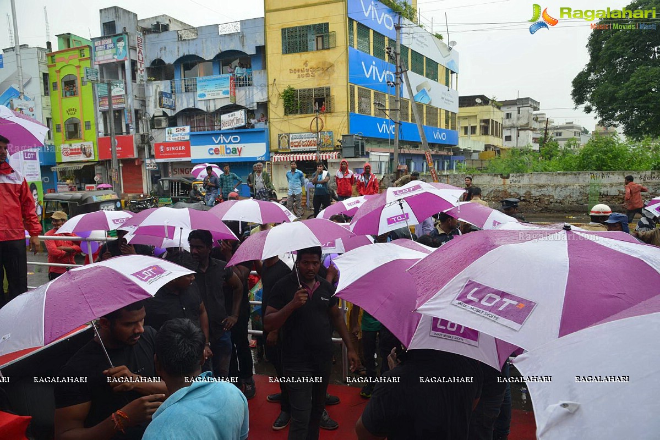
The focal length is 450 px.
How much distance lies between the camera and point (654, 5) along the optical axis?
28.2 metres

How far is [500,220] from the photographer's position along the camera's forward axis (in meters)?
5.38

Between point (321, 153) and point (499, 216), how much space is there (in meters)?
23.6

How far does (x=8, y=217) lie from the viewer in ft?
14.3

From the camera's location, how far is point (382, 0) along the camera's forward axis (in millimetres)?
31234

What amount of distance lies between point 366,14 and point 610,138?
17.2 m

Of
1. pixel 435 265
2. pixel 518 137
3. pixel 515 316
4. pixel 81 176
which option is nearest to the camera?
pixel 515 316

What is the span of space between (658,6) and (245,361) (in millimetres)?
34784

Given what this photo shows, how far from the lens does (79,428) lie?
7.50 feet

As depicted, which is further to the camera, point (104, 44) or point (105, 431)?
point (104, 44)

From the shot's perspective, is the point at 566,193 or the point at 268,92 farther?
the point at 268,92

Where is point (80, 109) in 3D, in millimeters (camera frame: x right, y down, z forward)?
(-20219, -8929, 36062)

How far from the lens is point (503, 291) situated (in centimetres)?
207

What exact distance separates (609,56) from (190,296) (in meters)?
35.6

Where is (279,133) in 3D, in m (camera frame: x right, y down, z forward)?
(-3.30, -5.67, 29.36)

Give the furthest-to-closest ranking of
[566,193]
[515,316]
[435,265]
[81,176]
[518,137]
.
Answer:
[518,137] > [81,176] > [566,193] > [435,265] > [515,316]

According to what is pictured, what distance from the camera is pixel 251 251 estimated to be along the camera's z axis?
153 inches

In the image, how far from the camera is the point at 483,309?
205cm

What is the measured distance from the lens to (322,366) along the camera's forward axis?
11.4 ft

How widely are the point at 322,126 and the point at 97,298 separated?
2694cm

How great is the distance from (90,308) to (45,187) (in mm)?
43007

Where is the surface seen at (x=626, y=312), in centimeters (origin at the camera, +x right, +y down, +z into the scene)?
(100, 31, 150)

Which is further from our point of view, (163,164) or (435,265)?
(163,164)
